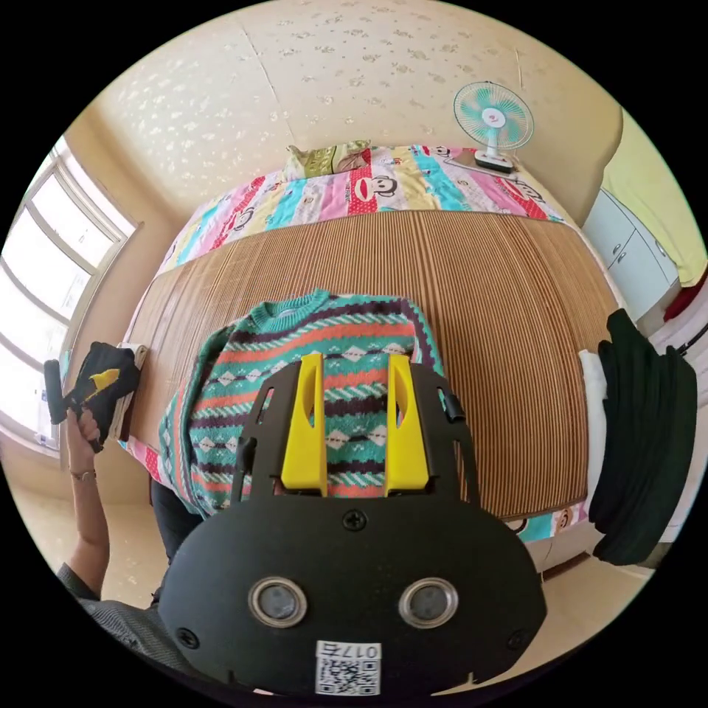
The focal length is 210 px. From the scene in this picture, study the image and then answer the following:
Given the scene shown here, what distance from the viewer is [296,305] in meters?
0.41

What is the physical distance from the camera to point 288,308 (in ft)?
1.35

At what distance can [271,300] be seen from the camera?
0.45 metres

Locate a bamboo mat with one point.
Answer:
(509, 295)

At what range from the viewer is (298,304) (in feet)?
1.34

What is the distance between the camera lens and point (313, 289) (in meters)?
0.45
